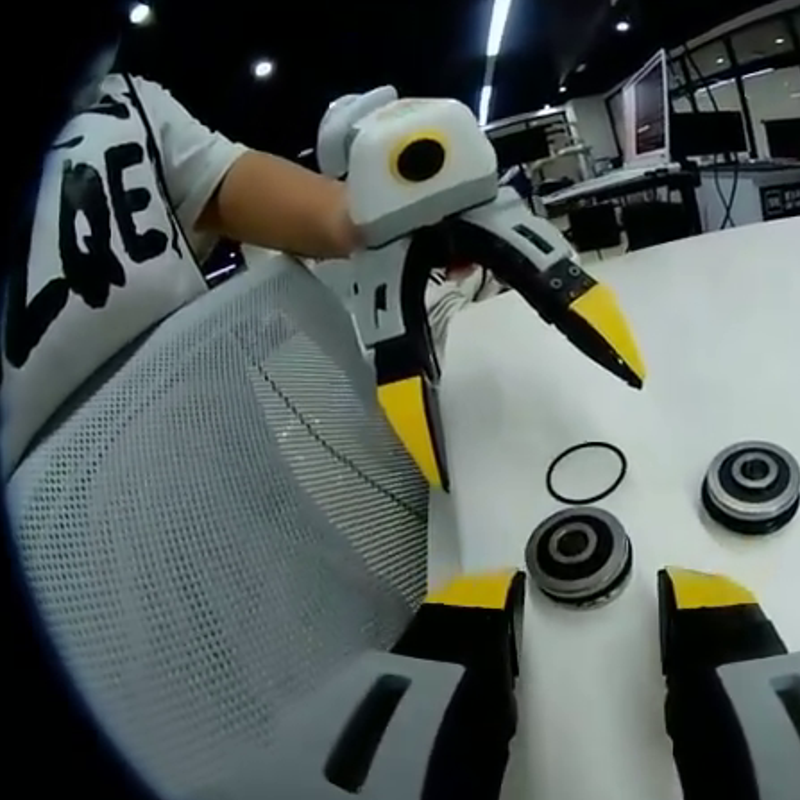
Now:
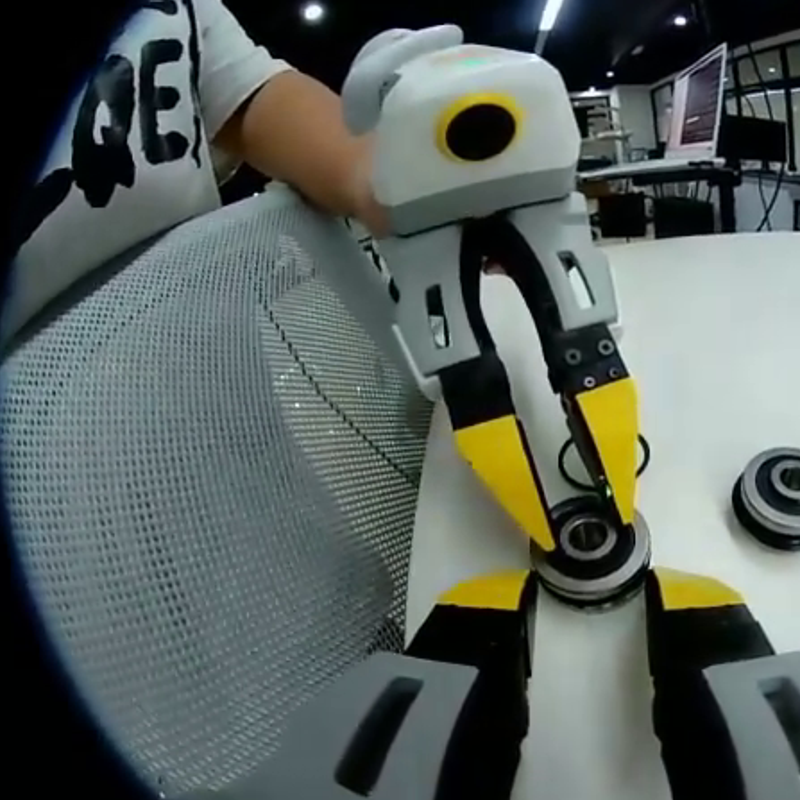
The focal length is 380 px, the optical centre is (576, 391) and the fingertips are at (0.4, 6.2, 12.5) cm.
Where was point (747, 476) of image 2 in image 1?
[711, 473]
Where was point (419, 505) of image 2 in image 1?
[430, 538]
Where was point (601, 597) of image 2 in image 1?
[587, 595]
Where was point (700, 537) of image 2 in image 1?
[675, 532]
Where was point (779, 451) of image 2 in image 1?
[739, 446]
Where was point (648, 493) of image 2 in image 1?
[624, 497]
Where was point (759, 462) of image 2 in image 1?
[721, 459]
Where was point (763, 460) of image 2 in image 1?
[724, 457]
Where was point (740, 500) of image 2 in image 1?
[707, 495]
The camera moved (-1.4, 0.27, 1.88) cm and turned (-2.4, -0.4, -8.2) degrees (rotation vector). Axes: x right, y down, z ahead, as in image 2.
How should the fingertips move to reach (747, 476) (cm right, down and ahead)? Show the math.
Same point in image 1: (711, 473)
Lens distortion: too large to triangulate
Depth by eye: about 13.6 cm
Right of the camera: about 6.7 cm
Down from the camera: about 3.3 cm
From the fingertips = (right, down, depth) - fingertips = (6.7, 3.3, 13.6) - (0.4, 6.2, 12.5) = (6.3, -2.9, 1.1) cm
Between the fingers? no
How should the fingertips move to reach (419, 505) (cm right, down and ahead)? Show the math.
Same point in image 1: (430, 538)
Lens distortion: too large to triangulate
Depth by eye: about 16.8 cm
Right of the camera: about -7.7 cm
Down from the camera: about 5.5 cm
From the fingertips = (right, down, depth) - fingertips = (-7.7, 5.5, 16.8) - (0.4, 6.2, 12.5) = (-8.1, -0.7, 4.3) cm
Between the fingers? no
